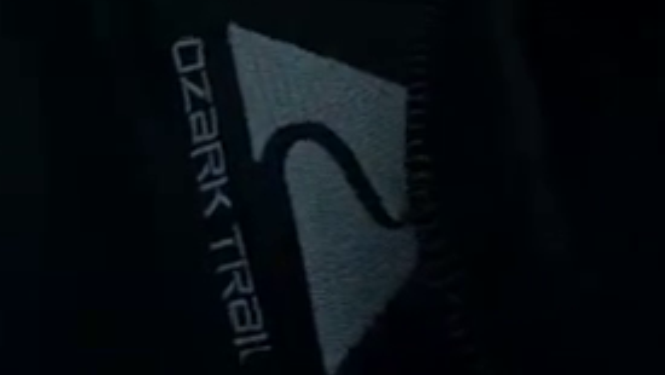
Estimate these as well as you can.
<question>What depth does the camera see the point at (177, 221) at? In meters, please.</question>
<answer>0.151</answer>
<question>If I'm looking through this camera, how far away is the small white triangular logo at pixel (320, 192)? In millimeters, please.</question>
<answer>153</answer>
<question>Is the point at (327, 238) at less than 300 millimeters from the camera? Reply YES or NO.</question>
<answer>YES</answer>
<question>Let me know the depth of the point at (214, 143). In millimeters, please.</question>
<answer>153</answer>
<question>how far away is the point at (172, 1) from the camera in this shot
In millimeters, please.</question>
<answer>164</answer>
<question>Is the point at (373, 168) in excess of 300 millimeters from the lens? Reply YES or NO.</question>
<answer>NO</answer>
